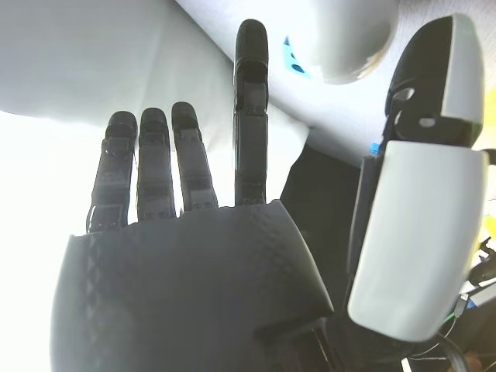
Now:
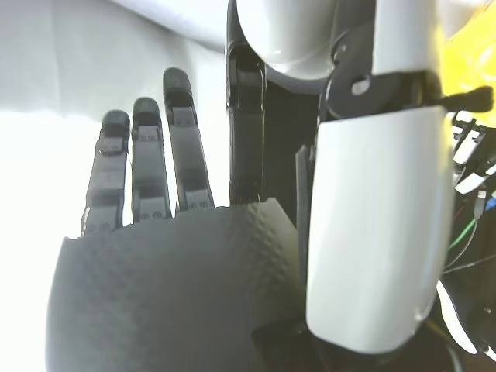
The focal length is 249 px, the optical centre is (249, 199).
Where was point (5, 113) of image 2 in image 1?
[79, 134]
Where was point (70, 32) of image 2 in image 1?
[170, 77]
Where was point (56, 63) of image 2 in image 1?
[145, 100]
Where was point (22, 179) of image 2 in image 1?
[64, 197]
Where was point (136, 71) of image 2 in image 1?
[207, 122]
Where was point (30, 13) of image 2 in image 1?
[144, 54]
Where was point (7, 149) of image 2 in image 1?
[64, 167]
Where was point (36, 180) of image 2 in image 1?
[77, 200]
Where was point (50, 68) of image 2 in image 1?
[138, 104]
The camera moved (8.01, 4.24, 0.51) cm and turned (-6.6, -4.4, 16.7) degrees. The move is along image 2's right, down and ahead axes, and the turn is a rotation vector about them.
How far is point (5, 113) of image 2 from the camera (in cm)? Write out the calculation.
Match in image 1: (79, 134)
Lens distortion: too large to triangulate
Depth by eye ≈ 21.9 cm
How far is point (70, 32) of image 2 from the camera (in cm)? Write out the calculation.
Match in image 1: (170, 77)
Lens distortion: too large to triangulate
Depth by eye ≈ 22.8 cm
